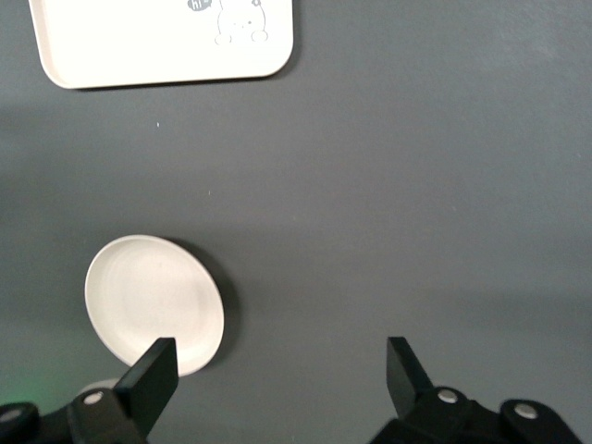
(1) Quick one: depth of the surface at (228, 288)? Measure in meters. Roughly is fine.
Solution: 0.46m.
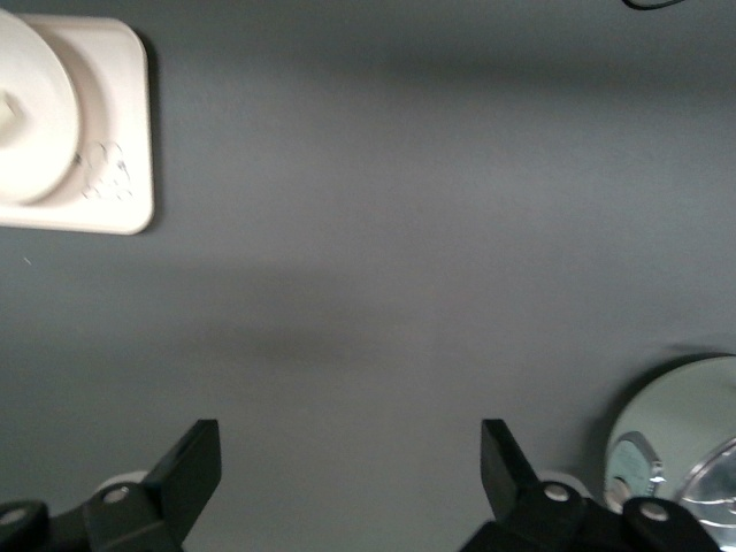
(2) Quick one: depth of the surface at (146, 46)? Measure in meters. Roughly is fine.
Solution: 0.47m.
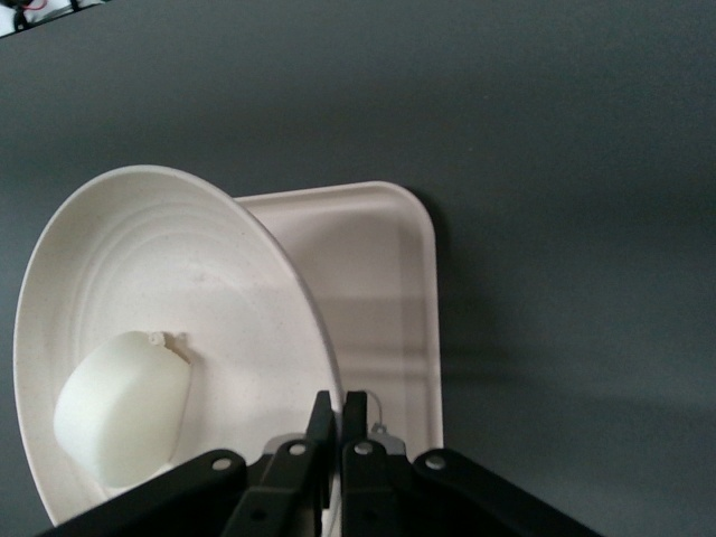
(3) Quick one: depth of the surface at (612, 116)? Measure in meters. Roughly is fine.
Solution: 0.21m.
